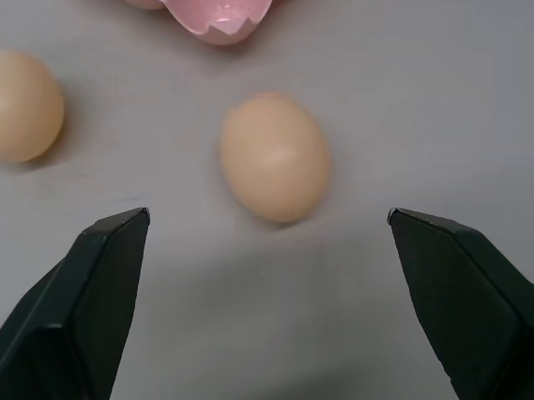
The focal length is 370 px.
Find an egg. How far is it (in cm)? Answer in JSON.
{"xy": [274, 148], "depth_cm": 12.2}
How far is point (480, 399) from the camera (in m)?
0.067
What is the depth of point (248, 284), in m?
0.133
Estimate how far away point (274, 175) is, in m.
0.122
